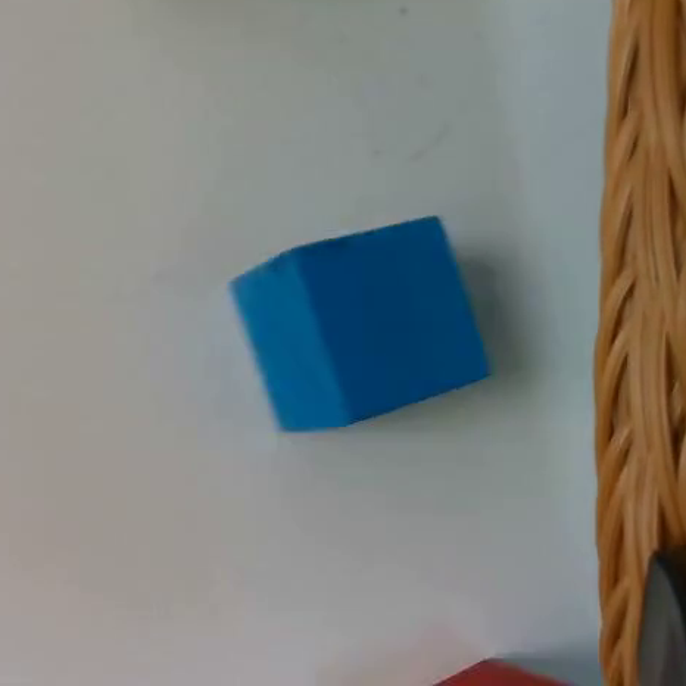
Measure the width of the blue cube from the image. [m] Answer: 0.071 m
